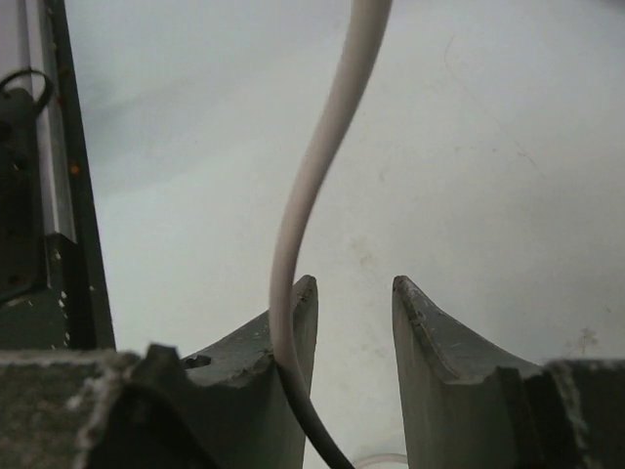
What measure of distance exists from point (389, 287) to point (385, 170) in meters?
0.09

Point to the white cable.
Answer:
(297, 195)

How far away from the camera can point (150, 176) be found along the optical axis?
33.4 cm

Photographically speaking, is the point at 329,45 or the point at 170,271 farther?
the point at 329,45

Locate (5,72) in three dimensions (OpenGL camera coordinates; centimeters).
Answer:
(-27.9, 14.8, -41.1)

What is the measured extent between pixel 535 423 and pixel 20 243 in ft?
1.15

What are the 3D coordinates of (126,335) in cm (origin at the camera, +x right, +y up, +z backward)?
(-11.7, -6.4, -27.7)

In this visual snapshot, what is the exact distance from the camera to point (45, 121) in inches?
14.61

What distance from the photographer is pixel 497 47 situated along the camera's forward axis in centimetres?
35.0

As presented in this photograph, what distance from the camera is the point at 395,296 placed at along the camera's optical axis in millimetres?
135

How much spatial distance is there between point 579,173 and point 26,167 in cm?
41.3

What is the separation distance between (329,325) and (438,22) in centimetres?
29.3

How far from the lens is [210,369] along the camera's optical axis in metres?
0.07

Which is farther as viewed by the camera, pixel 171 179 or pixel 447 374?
pixel 171 179

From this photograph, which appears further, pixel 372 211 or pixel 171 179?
pixel 171 179

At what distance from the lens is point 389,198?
0.30m

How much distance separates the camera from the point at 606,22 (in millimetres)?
348

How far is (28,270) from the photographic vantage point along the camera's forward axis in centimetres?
29.8
